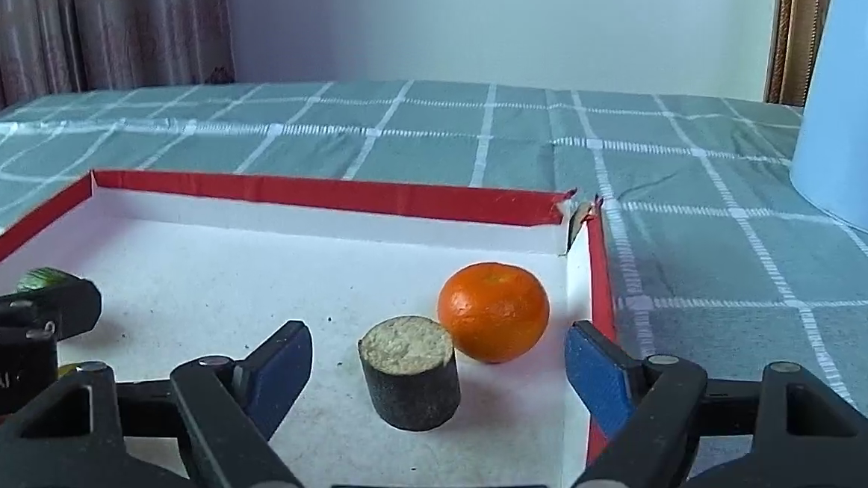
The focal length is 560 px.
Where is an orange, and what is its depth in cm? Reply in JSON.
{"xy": [492, 308], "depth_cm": 21.1}
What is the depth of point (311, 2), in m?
1.186
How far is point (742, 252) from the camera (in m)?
0.294
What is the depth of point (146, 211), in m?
0.329
